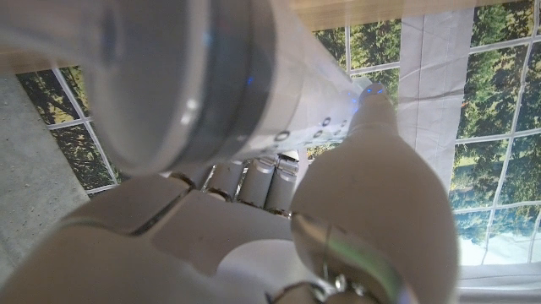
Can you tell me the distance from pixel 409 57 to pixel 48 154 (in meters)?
0.978

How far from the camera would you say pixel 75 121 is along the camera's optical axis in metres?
0.527

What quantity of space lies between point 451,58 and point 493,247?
21.79 inches

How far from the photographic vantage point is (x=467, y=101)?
45.5cm

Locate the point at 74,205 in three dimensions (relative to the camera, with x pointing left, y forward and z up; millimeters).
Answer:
(618, 587, -135)

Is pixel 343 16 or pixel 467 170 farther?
pixel 467 170

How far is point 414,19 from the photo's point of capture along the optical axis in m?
0.409

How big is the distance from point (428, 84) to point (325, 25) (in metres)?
0.282

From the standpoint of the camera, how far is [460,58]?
428 mm

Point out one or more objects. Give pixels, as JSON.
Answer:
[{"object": "syringe", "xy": [211, 76]}]

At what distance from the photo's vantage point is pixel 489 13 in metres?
0.402

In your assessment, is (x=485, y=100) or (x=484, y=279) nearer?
(x=485, y=100)

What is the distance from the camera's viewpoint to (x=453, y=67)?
434 mm

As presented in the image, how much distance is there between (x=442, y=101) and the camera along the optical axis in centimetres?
45.6

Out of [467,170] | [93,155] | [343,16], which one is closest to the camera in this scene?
[343,16]

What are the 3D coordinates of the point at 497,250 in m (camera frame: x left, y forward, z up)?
(-0.689, 0.583, -0.261)

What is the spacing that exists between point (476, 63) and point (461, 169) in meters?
0.243

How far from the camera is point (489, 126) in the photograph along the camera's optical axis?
0.469 meters
